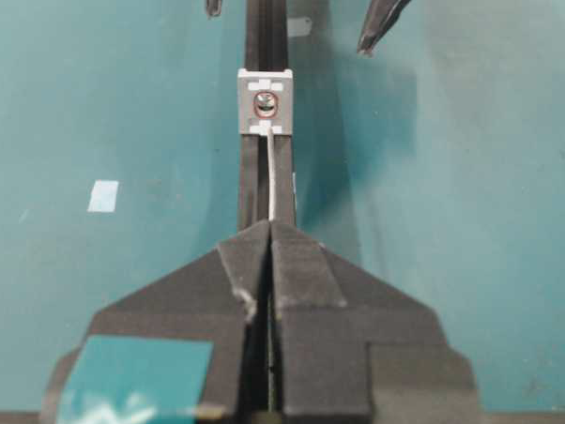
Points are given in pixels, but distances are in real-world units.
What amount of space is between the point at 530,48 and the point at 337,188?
6.15 inches

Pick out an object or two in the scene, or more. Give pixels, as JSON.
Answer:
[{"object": "wire", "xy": [272, 178]}]

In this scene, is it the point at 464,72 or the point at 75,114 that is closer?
the point at 75,114

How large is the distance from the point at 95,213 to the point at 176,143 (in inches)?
2.02

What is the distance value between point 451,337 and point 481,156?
9.9 cm

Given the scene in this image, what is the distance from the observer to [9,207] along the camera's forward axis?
25.0 cm

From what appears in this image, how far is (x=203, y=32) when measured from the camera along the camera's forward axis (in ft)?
1.106

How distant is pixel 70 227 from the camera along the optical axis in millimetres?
244

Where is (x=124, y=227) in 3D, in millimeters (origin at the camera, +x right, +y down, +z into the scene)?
(-64, 6, 245)

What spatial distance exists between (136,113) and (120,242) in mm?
78

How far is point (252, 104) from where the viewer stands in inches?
8.59

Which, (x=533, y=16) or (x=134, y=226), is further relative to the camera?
(x=533, y=16)

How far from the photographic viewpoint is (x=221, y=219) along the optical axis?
24.9 centimetres

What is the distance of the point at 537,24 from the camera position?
35.3cm

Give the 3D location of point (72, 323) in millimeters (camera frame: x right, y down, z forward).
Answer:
(-75, 40, 216)

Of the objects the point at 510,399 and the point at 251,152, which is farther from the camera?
the point at 251,152

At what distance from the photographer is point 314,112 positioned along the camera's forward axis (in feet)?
0.974

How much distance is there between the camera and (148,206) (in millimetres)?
253
